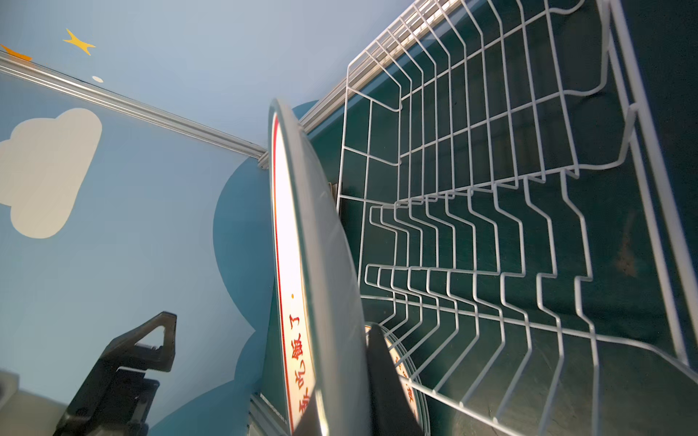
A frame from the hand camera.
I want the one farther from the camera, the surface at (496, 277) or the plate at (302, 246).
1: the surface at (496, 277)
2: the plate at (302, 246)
1: the surface at (496, 277)
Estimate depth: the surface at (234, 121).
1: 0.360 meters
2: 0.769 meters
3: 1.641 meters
2: 0.769 meters
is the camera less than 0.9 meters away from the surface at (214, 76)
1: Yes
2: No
1: Yes
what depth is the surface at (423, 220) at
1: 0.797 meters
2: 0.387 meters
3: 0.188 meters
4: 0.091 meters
2: 0.387 meters
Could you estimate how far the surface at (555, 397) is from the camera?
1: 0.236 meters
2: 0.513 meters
1: 0.236 meters
